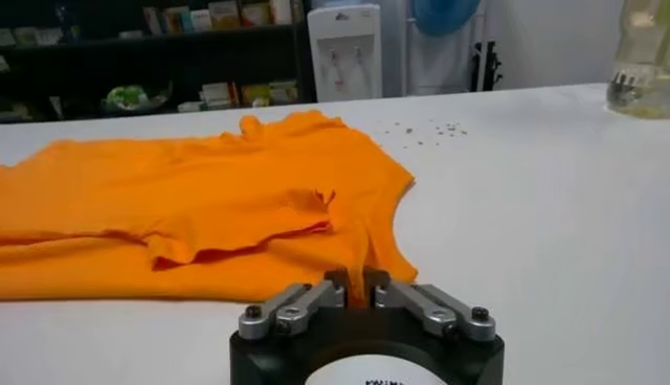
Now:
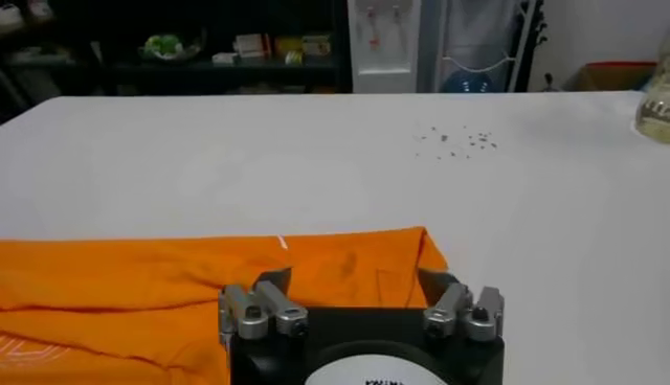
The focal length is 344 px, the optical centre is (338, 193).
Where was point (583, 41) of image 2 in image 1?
[535, 78]
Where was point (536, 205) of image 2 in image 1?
[520, 179]
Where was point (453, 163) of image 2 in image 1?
[422, 150]
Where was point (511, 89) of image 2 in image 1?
hidden
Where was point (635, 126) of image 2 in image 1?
[609, 106]
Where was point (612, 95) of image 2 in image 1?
[577, 87]
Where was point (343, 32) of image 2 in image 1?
[309, 78]
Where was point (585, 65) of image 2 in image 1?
hidden
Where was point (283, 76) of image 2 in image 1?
hidden
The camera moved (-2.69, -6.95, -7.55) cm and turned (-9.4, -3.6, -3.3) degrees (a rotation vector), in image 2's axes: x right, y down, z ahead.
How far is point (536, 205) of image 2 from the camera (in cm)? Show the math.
Same point in image 1: (520, 179)
Lens distortion: small
Without the rotation = (520, 179) rotated by (9.4, 3.6, 3.3) degrees = (555, 132)
Shift in y = 132 - 205 = -73 px
Pixels from centre = 132 - 193 = -61 px
Depth = (focal length × move down - pixels from centre × move ahead) / shift = (344 × (-6.95) - (-61) × (-7.55)) / (-73) = (-2390.8 - 460.55) / (-73) = -2851.35 / (-73) = 39.1 cm
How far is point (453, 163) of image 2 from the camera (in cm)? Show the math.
Same point in image 1: (422, 150)
Lens distortion: small
Without the rotation = (422, 150) rotated by (9.4, 3.6, 3.3) degrees = (453, 96)
Shift in y = 96 - 163 = -67 px
Pixels from centre = 96 - 193 = -97 px
Depth = (focal length × move down - pixels from centre × move ahead) / shift = (344 × (-6.95) - (-97) × (-7.55)) / (-67) = (-2390.8 - 732.35) / (-67) = -3123.15 / (-67) = 46.6 cm
